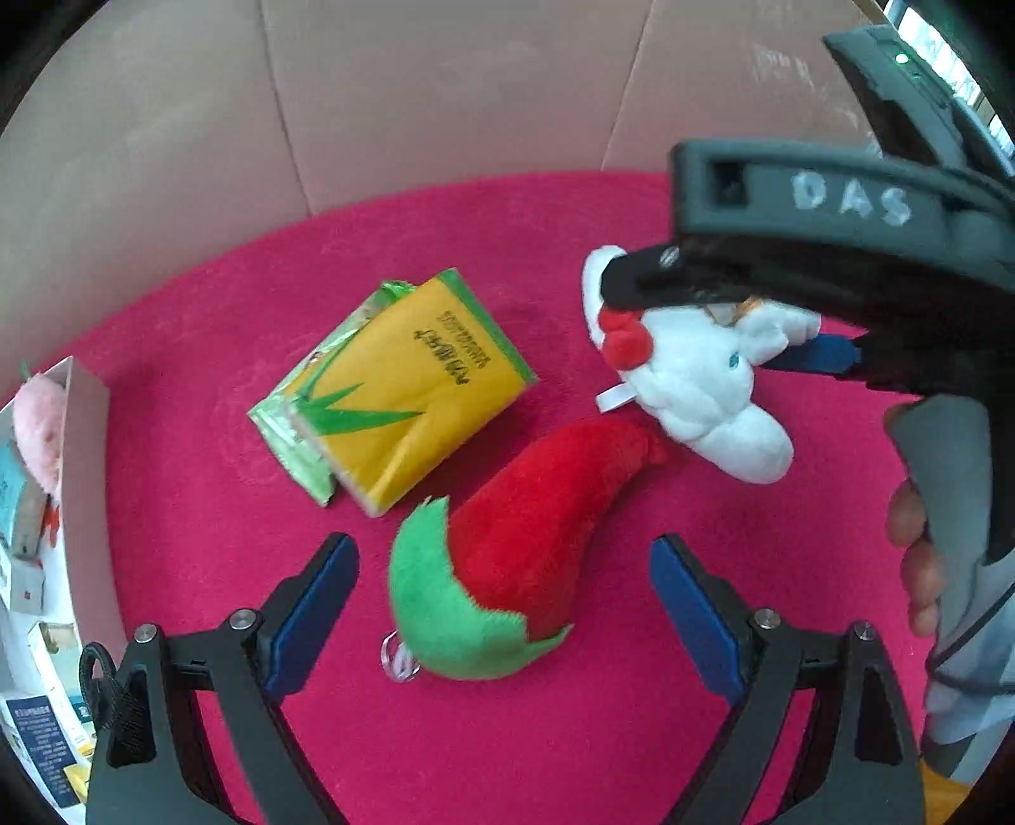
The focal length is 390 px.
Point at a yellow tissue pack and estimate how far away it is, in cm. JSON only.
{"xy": [413, 388], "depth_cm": 11.0}
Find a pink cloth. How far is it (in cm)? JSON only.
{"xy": [445, 749], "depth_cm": 10.2}
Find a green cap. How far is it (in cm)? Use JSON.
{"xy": [455, 613], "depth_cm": 8.0}
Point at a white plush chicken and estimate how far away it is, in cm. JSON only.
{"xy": [698, 375], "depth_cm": 12.2}
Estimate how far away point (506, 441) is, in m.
0.144
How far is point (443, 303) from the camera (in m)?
0.117
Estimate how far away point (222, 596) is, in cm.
11.1
